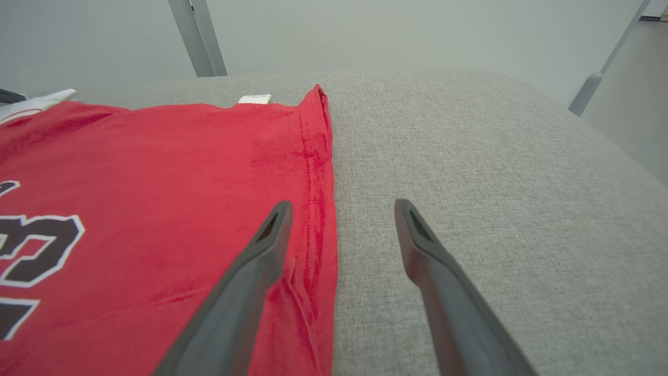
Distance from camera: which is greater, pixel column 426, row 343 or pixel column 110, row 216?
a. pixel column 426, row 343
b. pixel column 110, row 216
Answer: b
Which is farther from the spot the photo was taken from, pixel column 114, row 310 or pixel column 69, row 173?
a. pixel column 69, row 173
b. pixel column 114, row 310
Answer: a
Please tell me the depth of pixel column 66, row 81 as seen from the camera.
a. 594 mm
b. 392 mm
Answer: a
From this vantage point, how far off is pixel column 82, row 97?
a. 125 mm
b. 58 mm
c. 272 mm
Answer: c
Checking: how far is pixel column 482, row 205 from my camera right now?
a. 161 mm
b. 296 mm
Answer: a
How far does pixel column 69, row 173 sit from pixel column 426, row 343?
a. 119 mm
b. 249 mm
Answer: b
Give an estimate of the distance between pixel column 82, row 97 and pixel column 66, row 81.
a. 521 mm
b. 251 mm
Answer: a
